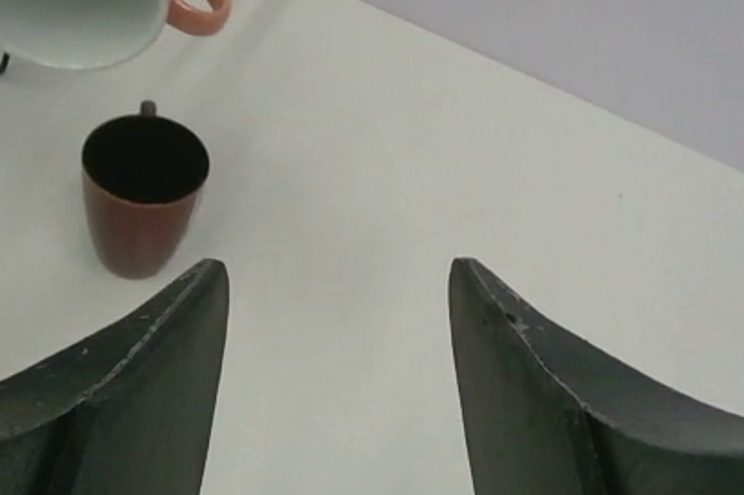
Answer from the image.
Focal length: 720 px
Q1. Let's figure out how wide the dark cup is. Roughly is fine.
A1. 63 mm.

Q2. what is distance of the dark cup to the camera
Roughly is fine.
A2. 414 mm.

